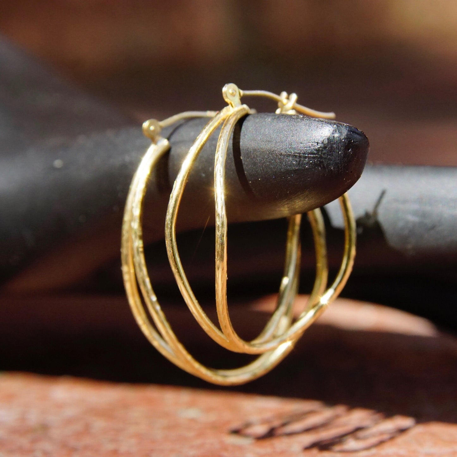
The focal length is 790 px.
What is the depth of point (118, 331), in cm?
11.3
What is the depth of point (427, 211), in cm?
9.3
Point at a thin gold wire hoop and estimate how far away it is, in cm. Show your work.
Location: (146, 289)
Endpoints: (144, 130), (258, 374)
Span in the image = sqrt((258 - 144)^2 + (374 - 130)^2) = 269 px
True span ≈ 3.0 cm
Depth = focal length * true span / span in the image = 790 * 3.0 / 269 = 8.8 cm
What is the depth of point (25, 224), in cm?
9.9
